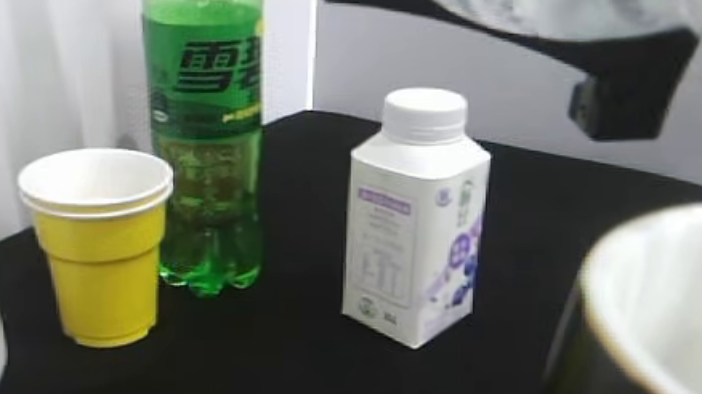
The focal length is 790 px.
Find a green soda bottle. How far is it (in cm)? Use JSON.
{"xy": [204, 108], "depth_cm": 40.0}
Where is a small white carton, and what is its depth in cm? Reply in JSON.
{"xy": [414, 218], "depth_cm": 38.0}
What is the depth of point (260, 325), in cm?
42.1
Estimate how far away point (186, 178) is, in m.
0.423
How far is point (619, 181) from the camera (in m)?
0.626
